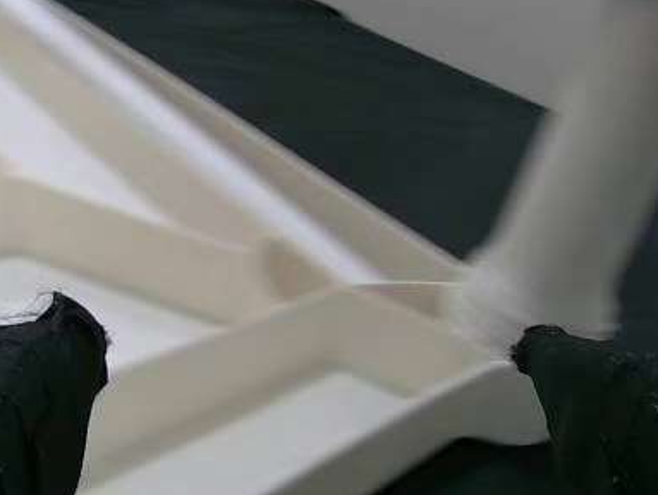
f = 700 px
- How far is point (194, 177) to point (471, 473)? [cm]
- 15.8 centimeters
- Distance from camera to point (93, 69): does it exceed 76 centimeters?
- no
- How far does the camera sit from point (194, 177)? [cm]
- 29.3 centimeters
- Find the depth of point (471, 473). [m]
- 0.227 meters
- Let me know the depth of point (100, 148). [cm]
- 32.6 centimeters
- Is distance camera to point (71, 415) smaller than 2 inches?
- no
